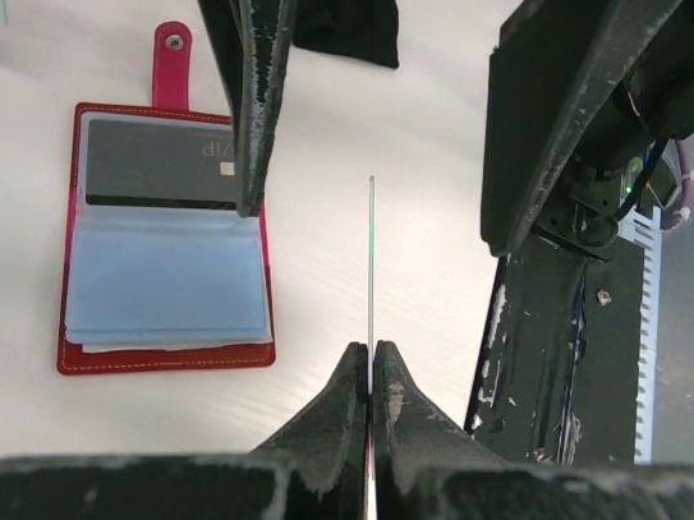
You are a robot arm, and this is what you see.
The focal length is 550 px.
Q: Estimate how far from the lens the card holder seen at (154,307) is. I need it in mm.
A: 278 mm
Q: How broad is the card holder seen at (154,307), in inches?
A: 4.0 in
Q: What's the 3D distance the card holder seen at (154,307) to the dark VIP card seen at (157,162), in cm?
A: 8.7 cm
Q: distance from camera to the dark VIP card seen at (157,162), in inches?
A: 12.2 in
